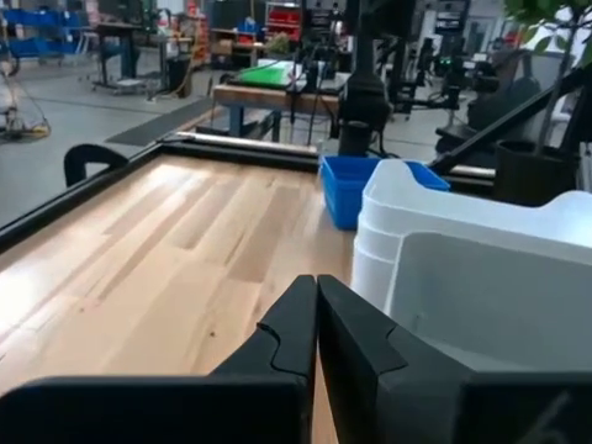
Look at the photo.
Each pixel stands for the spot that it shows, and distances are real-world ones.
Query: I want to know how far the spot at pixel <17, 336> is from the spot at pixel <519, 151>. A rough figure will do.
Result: About 75 centimetres.
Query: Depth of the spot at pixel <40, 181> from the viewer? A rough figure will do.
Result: About 263 centimetres.
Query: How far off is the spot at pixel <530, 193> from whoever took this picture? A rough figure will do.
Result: About 63 centimetres.
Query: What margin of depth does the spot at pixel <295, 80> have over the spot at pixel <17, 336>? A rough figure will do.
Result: About 147 centimetres.
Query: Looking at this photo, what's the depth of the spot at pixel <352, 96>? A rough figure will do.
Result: About 70 centimetres.
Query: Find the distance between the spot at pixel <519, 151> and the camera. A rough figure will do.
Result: About 70 centimetres.
